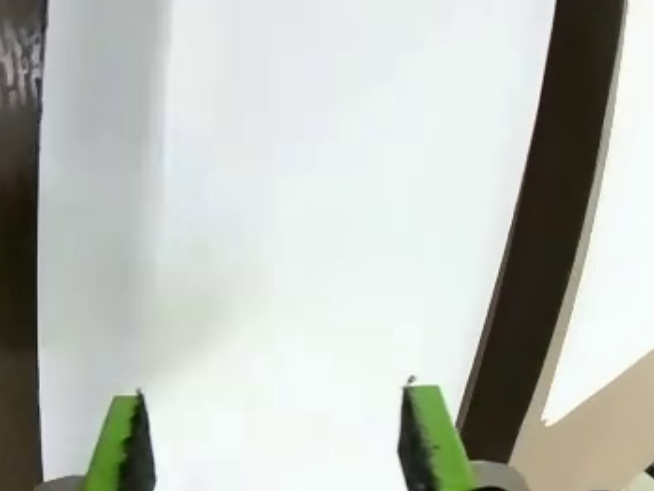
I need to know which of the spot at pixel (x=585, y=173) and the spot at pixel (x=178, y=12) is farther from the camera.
spot at pixel (x=585, y=173)
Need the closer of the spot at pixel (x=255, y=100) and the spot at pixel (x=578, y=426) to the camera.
spot at pixel (x=255, y=100)
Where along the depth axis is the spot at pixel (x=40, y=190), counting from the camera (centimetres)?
17.0
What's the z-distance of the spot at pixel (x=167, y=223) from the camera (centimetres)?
19.9
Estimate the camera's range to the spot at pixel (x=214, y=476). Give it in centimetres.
25.6
